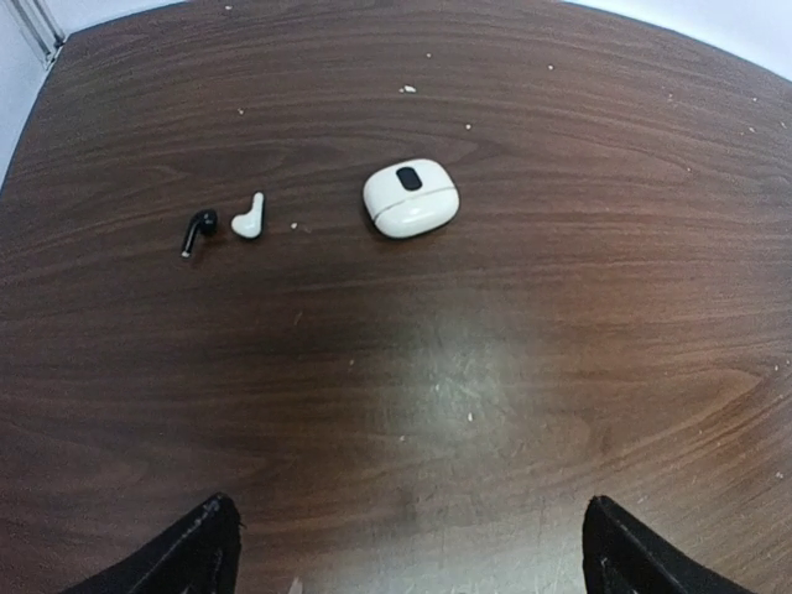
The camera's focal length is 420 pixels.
If I tell the robot to shift its gripper leftward in the camera frame, will that help it reach the black earbud at <204, 219>? Return JSON.
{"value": "yes"}
From the camera's view, does the white earbud at <249, 223> add to the count of things on the gripper's left side? Return JSON.
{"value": "yes"}
Turning the picture 90 degrees anticlockwise into portrait, which half would hold the black earbud at <204, 219>, the top or bottom? Return JSON.
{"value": "bottom"}
